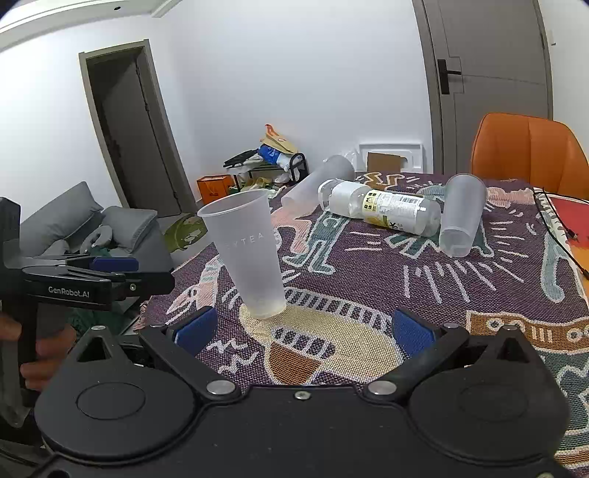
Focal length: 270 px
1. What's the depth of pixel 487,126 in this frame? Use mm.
Roughly 675 mm.
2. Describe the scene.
A black gripper with blue pads faces a table covered with a dark, patterned cloth, where several translucent containers are standing or lying. An orange chair is at the right, and a hand holds another black device at the left. Behind are white walls, two grey doors and some grey seating.
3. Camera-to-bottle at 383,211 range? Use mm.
Roughly 443 mm.
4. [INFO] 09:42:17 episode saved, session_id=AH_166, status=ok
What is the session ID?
AH_166
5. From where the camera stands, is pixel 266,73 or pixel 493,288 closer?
Pixel 493,288.
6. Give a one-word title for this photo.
Tabletop
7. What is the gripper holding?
Nothing; it's open and empty.
